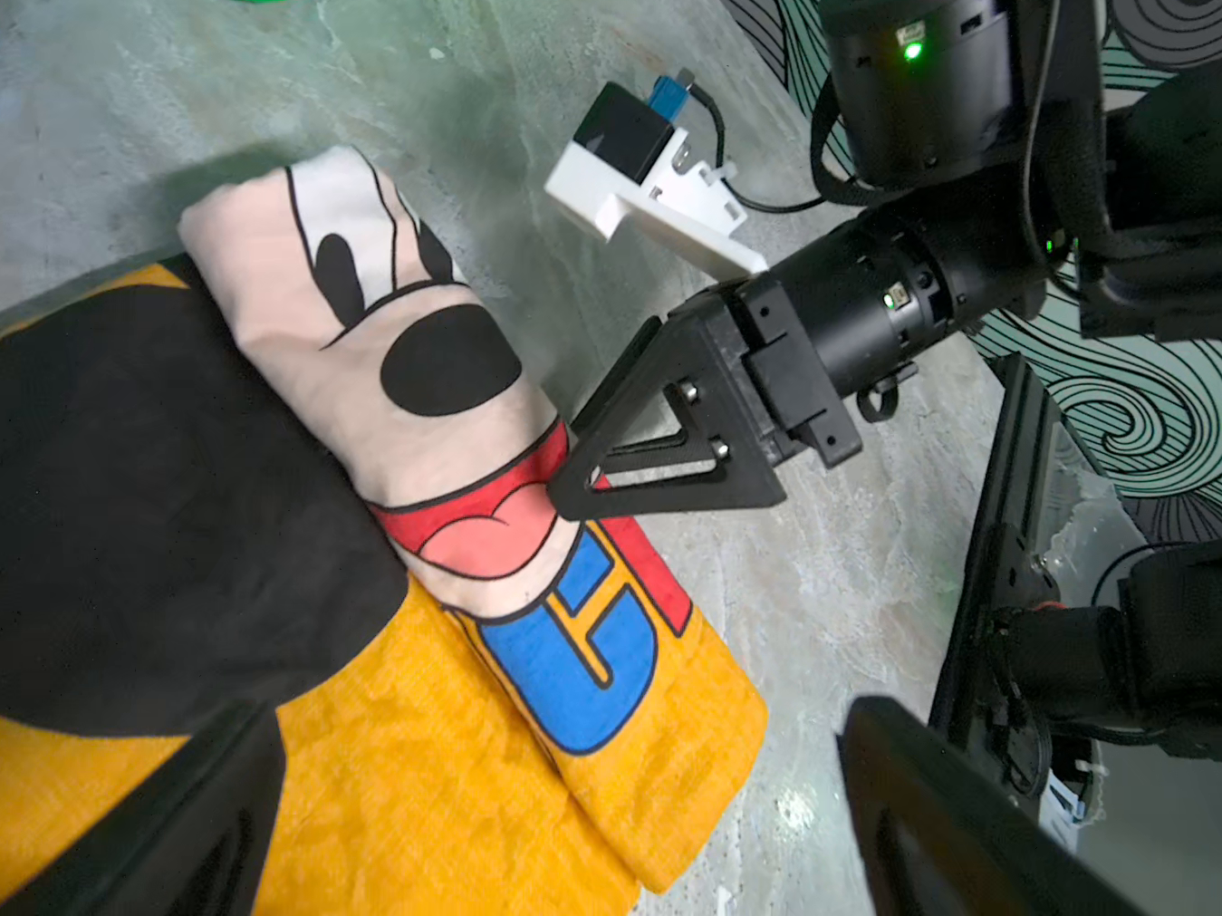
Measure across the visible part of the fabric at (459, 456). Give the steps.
True size ≈ 28.8 cm
Edges: (253, 180), (722, 809)
Apparent size = √((722 − 253)² + (809 − 180)²) = 785 px
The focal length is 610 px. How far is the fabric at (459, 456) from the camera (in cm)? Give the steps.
Distance from the camera = focal length × true size / apparent size = 610 × 28.8 / 785 = 22.4 cm
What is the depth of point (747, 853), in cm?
26.4
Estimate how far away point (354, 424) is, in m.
0.22
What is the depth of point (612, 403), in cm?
22.3
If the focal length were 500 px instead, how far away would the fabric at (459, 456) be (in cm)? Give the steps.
Distance from the camera = focal length × true size / apparent size = 500 × 28.8 / 785 = 18.3 cm
